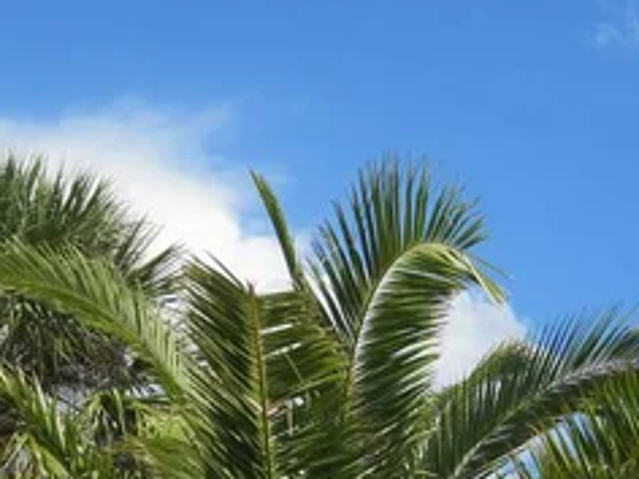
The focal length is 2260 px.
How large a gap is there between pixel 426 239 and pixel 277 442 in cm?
138

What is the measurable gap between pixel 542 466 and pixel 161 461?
70.9 inches

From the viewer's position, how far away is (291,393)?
378 inches

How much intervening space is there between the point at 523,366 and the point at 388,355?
1379 millimetres

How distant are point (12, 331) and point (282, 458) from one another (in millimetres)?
6979

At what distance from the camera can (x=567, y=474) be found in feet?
31.5

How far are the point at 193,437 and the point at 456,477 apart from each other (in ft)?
6.17

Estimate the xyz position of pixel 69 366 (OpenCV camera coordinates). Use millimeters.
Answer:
(-1841, 938, 16575)

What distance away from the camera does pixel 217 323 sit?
955 cm

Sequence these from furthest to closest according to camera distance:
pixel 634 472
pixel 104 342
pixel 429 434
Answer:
pixel 104 342, pixel 429 434, pixel 634 472

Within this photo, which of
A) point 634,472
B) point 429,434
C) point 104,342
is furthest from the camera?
point 104,342

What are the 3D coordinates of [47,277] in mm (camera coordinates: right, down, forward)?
(-1272, 177, 10534)

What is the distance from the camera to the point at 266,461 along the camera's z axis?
379 inches

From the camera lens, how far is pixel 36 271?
1051 centimetres

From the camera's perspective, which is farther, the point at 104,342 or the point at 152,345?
the point at 104,342

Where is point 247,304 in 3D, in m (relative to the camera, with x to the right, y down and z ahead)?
(-0.30, 0.27, 9.42)

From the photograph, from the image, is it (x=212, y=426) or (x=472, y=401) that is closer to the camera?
(x=212, y=426)

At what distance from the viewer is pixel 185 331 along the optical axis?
1021 cm

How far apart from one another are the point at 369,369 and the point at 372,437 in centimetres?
44

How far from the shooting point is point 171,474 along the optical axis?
1028 centimetres

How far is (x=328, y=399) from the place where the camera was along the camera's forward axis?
31.8 feet

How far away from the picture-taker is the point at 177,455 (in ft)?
33.9

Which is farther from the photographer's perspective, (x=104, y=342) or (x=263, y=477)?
(x=104, y=342)
